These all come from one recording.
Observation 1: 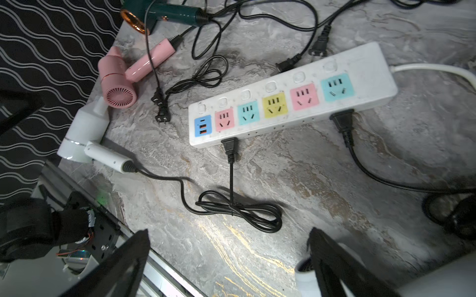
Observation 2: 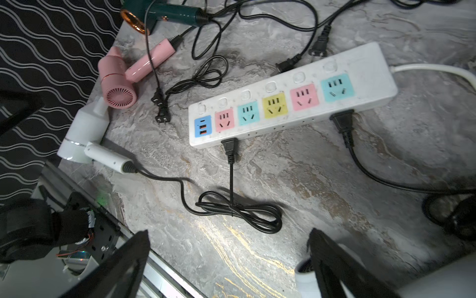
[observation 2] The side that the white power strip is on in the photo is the right.
